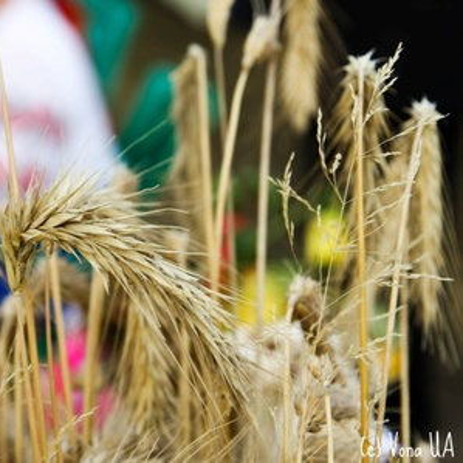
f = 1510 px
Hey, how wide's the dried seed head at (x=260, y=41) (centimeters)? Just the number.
1.4
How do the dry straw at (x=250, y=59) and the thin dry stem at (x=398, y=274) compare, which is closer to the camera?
thin dry stem
